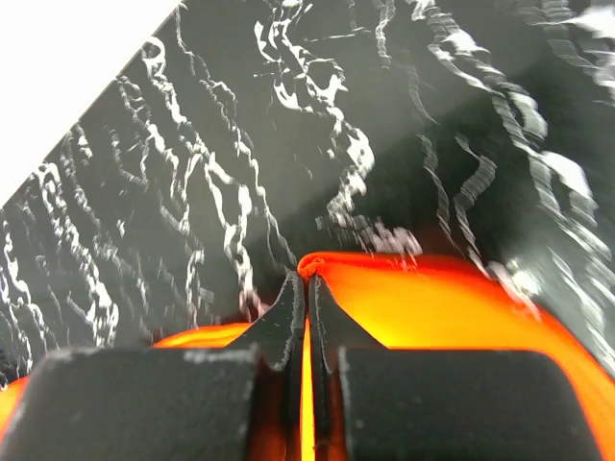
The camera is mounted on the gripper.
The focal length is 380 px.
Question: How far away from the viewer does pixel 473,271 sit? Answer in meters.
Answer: 0.240

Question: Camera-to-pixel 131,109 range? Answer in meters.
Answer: 0.368

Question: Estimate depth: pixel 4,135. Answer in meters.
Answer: 0.381

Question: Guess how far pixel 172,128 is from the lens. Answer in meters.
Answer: 0.345

